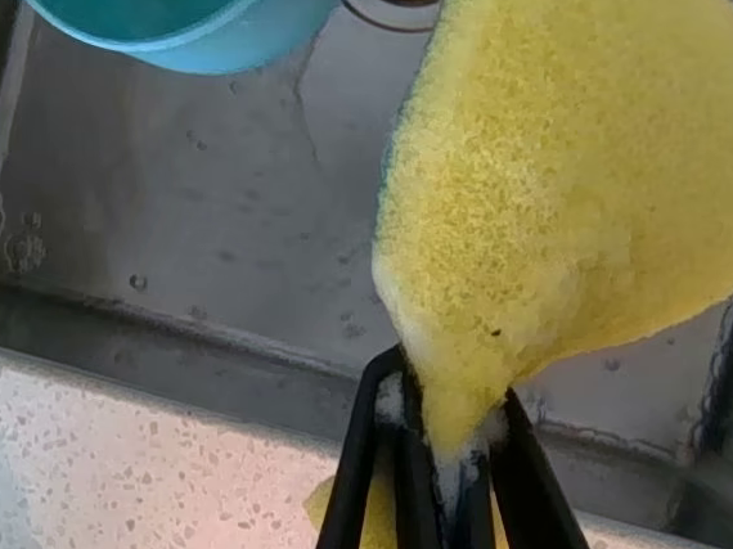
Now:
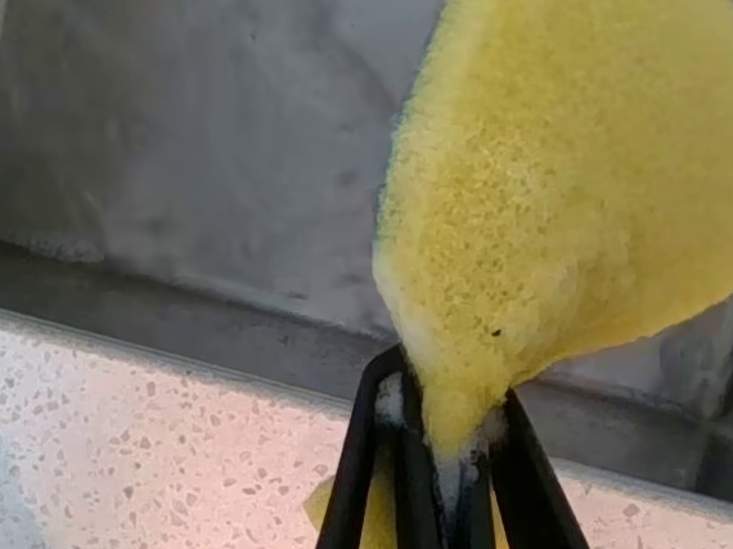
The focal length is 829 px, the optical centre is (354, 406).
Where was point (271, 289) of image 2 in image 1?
[268, 336]
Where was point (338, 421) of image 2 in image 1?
[328, 459]
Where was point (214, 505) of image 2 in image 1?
[210, 538]
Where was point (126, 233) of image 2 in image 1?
[131, 280]
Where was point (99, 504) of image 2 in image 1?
[102, 536]
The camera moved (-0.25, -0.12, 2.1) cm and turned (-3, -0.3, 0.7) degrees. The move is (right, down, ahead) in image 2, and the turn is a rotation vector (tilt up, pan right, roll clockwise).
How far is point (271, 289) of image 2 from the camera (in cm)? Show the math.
Same point in image 1: (268, 336)
Lens distortion: small
Corrected for the turn = (268, 336) rotated by (3, 0.3, -0.7) degrees = (271, 293)
Parallax in y = 293 - 289 = 4 px, too small to triangulate
Depth by eye ~ 49.3 cm
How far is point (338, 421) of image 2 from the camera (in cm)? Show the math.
Same point in image 1: (328, 459)
Lens distortion: small
Corrected for the turn = (328, 459) rotated by (3, 0.3, -0.7) degrees = (333, 416)
Parallax in x = 333 - 338 = -5 px, too small to triangulate
Depth by eye ~ 27.5 cm
